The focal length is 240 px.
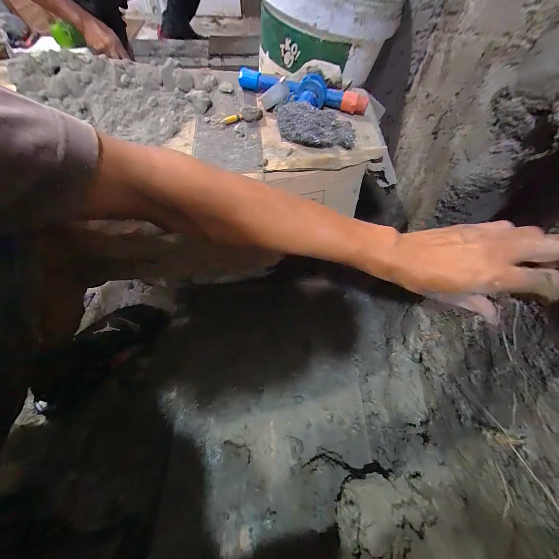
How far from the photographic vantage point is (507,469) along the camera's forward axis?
0.940 feet

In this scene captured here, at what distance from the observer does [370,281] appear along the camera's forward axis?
0.589 meters

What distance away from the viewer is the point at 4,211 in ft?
0.856

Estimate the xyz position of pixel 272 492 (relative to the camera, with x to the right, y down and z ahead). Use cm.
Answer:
(-1.3, 37.3, 42.6)

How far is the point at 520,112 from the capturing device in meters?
0.219

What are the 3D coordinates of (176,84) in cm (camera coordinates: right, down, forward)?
(-16.8, -31.7, 39.6)

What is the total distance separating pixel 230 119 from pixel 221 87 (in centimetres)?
9.7

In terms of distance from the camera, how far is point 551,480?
0.232 m

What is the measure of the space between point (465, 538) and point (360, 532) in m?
0.137

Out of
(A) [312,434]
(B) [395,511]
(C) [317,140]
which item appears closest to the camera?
(C) [317,140]

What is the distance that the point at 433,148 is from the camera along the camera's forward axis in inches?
16.66

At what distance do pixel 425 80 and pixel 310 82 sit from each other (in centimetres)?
26.2

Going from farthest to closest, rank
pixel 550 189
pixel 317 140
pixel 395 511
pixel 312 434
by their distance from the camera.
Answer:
pixel 312 434 > pixel 395 511 > pixel 317 140 > pixel 550 189

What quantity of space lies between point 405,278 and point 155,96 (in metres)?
0.463

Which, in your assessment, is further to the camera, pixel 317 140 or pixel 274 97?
pixel 274 97

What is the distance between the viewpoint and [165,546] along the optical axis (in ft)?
1.243

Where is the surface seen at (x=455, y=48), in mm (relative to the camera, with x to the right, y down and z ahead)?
(273, -357, 375)

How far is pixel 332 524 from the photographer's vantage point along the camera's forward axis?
0.396m

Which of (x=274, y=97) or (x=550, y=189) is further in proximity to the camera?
(x=274, y=97)

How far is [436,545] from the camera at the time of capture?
1.111ft

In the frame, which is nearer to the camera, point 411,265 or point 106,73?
point 411,265

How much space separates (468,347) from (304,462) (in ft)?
1.130

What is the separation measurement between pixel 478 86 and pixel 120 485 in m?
0.832
